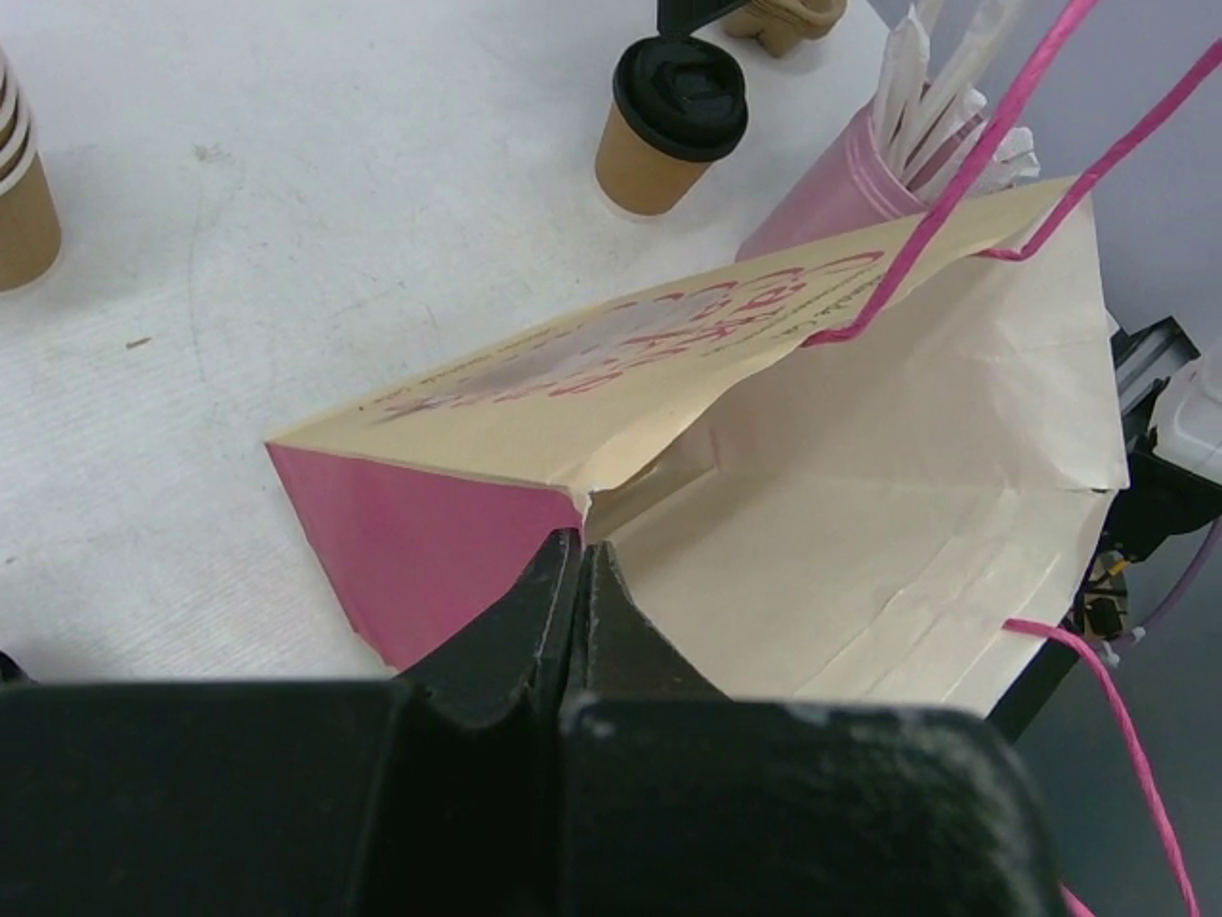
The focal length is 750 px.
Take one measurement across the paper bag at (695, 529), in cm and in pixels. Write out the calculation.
True size ~ 32.6 cm
Edges: (352, 621), (1117, 418)
Size in pixels = sqrt((1117 - 352)**2 + (621 - 418)**2) = 791 px
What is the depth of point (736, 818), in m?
0.03
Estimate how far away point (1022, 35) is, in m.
0.69
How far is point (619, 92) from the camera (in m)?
0.45
